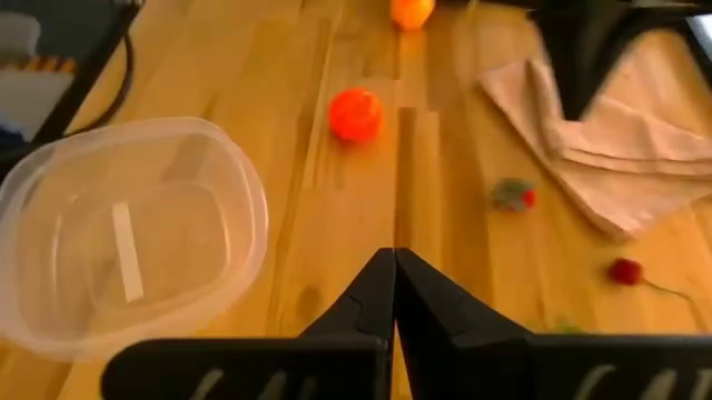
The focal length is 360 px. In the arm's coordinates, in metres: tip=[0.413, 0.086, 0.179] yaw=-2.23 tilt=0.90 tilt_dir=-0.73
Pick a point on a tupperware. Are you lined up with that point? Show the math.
Tupperware: at (122, 235)
Going straight down, the gripper lands at: (356, 352)
Error right in the picture ~ -0.190 m
Error up in the picture ~ 0.083 m
Picture right, in the arm's axes = (cos(yaw), sin(yaw)) = (cos(-2.23), sin(-2.23)) = (-0.612, -0.790)
Picture up, in the arm's axes = (-sin(yaw), cos(yaw)) = (0.790, -0.612)
Move = error right * picture right + error up * picture up = -0.190 * (-0.612, -0.790) + 0.083 * (0.790, -0.612) = (0.182, 0.099) m
New position = tip + move = (0.413, 0.086) + (0.182, 0.099) = (0.595, 0.185) m
Length of the move = sqrt(0.182**2 + 0.099**2) = 0.207 m
Lined up (within 0.02 m)? 0.207 >= 0.02, so no
